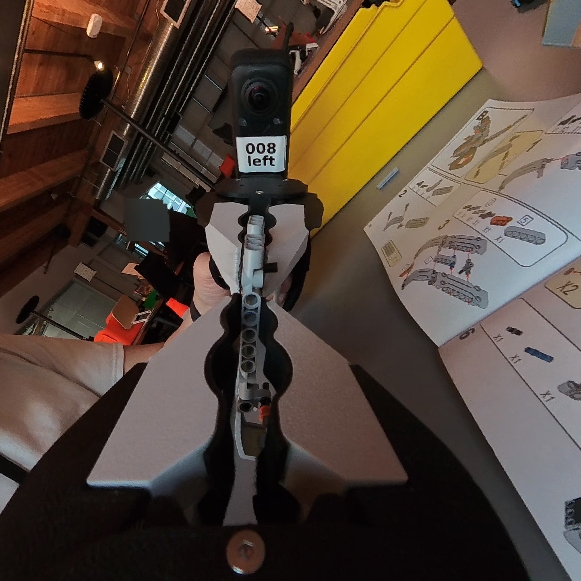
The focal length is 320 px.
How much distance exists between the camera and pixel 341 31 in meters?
1.343

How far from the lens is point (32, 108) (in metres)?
4.158

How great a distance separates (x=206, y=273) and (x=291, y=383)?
20.3 cm

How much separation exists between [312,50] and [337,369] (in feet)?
6.299

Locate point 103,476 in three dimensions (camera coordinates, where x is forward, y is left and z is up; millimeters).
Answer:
(57, 38, -37)

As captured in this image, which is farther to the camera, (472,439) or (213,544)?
(472,439)

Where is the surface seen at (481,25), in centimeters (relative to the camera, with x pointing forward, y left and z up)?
(39.1, -18.7, 26.2)

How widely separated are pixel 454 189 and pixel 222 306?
7.66 inches

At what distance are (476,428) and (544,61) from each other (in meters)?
0.258

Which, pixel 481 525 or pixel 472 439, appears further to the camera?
pixel 472 439

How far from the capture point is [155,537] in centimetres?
4.5

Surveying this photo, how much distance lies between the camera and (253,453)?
0.433ft

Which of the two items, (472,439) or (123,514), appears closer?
(123,514)

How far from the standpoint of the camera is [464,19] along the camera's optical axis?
0.443 meters

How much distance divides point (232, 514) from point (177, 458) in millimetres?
204

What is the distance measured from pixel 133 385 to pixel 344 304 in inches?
8.34

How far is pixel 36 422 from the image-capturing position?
1.054 ft

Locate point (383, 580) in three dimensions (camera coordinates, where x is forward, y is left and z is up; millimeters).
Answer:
(44, -13, -42)

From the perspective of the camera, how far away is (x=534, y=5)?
32.3cm

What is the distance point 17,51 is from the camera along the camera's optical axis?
2267 millimetres

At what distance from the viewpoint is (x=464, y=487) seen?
0.207 feet
